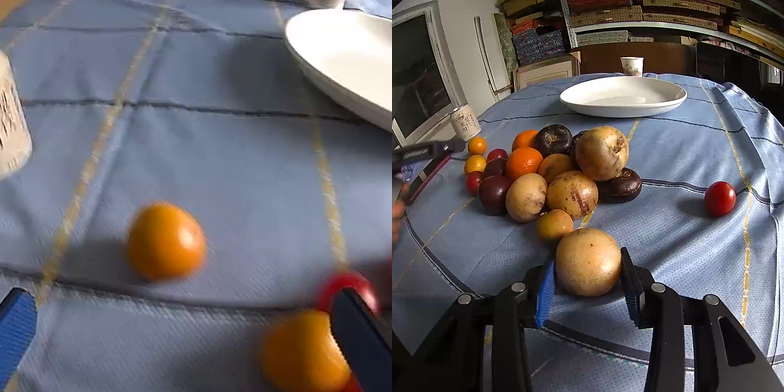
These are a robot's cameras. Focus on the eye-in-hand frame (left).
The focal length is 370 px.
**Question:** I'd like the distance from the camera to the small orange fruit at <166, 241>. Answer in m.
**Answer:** 0.17 metres

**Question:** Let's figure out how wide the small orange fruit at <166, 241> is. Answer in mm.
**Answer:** 40 millimetres

